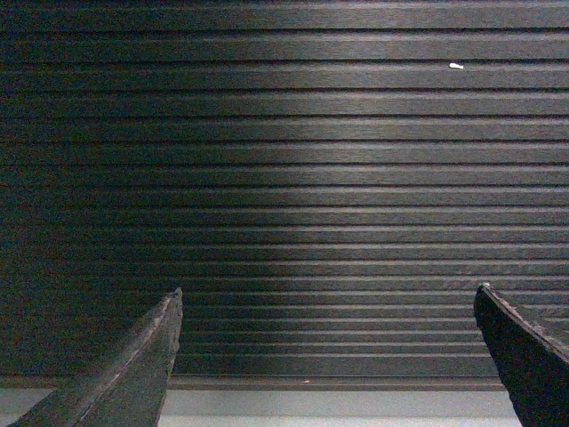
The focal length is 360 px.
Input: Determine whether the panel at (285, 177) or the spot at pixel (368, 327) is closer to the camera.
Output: That's the panel at (285, 177).
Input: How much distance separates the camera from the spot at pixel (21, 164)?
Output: Estimated at 33.1 centimetres.
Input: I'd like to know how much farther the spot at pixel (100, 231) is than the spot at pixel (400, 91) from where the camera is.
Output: The spot at pixel (100, 231) is farther by 6.6 centimetres.
